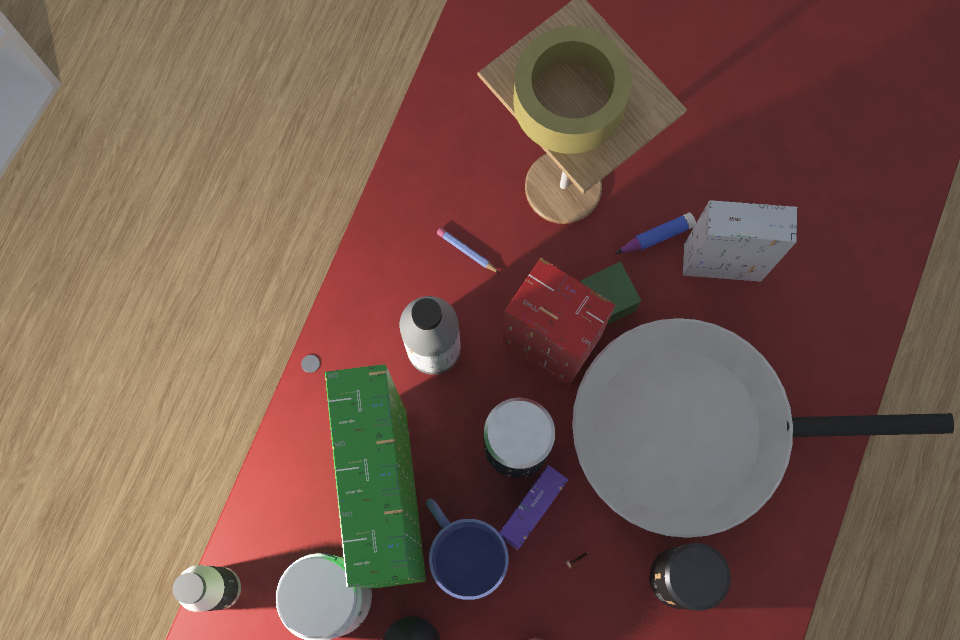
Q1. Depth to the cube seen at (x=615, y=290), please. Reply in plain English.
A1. Close to 1.31 meters.

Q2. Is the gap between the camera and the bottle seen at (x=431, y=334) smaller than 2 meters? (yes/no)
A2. Yes.

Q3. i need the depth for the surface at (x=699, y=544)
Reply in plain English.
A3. 1.18 meters from the camera.

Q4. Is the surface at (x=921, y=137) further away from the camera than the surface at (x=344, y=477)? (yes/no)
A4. Yes.

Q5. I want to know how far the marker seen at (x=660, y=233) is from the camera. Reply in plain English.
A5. Estimated at 1.36 meters.

